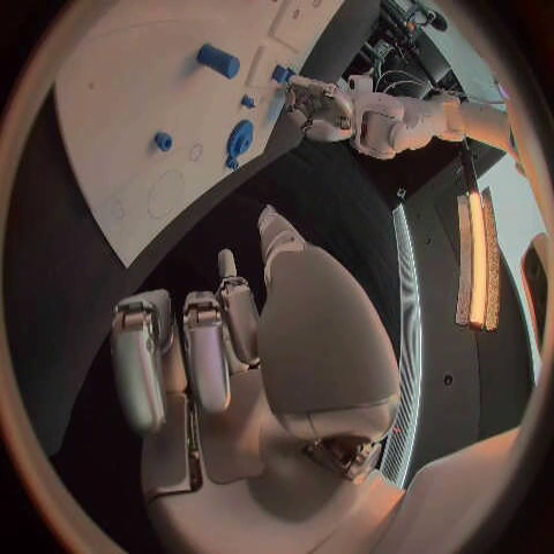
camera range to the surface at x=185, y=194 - 0.215 m
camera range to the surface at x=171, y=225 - 0.245 m
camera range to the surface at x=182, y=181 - 0.190 m
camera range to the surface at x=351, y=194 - 1.407 m
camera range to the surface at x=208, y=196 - 0.309 m
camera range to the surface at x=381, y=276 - 1.232 m
